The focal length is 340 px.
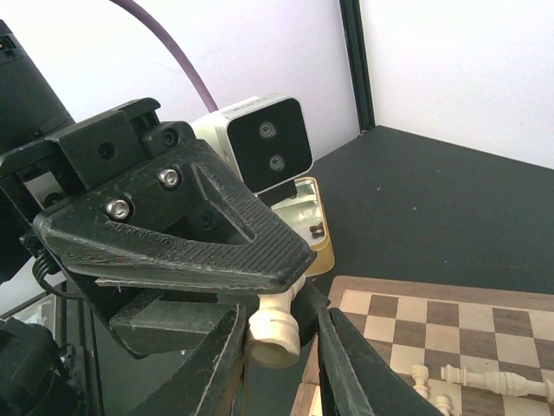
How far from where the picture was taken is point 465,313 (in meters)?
0.350

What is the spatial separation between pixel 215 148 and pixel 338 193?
491 mm

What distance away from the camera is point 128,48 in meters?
0.560

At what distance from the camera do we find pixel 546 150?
1.769 ft

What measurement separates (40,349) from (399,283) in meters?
0.403

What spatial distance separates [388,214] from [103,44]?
535mm

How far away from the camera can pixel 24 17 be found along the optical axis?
0.482 m

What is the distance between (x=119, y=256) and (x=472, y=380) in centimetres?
31.7

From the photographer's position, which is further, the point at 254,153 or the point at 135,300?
the point at 254,153

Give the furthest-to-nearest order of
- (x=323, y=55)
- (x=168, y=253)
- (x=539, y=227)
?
1. (x=323, y=55)
2. (x=539, y=227)
3. (x=168, y=253)

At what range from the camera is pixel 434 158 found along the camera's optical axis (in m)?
0.639

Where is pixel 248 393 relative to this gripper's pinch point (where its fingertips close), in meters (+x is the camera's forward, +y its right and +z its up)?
(0.273, -0.031, -0.168)

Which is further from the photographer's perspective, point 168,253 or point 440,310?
point 440,310

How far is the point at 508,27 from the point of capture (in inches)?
19.61

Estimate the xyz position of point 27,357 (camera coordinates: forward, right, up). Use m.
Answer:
(0.338, -0.249, -0.150)

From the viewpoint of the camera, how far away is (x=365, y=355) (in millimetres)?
64

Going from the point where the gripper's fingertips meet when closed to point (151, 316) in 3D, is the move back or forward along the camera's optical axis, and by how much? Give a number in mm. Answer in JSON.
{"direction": "forward", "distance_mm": 21}

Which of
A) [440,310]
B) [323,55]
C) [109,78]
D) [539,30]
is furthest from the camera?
[323,55]

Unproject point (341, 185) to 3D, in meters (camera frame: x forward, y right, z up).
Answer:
(0.653, 0.131, 0.046)

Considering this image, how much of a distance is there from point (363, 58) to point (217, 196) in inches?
30.39

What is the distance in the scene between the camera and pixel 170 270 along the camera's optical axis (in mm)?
92

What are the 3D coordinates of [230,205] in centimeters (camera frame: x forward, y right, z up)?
(10.5, -1.3, 0.1)

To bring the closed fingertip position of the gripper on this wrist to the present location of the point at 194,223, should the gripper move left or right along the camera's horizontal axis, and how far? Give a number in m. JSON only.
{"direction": "left", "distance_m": 0.034}

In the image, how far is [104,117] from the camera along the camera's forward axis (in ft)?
0.405

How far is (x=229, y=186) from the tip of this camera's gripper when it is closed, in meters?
0.047

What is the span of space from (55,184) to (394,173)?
1.971ft

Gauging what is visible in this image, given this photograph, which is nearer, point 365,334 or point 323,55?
point 365,334
